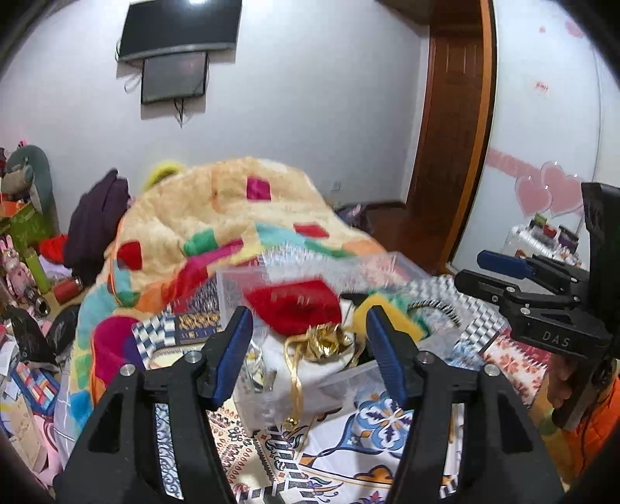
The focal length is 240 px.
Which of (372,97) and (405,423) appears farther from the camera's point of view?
(372,97)

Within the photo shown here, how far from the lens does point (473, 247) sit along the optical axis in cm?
116.9

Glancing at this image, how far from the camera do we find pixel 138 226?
56.7 centimetres

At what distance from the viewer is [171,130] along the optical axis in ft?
3.731

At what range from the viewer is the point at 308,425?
17.4 centimetres

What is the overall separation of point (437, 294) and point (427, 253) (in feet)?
5.276

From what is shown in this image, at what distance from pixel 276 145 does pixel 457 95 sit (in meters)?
1.609

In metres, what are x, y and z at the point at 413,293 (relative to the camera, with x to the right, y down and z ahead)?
(0.146, 0.062, 0.315)

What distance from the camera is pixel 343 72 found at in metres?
1.404

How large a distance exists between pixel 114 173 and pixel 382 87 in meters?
1.981

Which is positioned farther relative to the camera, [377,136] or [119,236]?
[377,136]

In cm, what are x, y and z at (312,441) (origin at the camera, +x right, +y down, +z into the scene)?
(0.1, 16.7, 16.0)

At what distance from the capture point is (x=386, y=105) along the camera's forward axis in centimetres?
171.1

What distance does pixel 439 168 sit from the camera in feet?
6.030

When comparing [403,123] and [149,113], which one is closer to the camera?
[149,113]

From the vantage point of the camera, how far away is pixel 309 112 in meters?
1.492

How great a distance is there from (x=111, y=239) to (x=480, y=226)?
5.517 feet
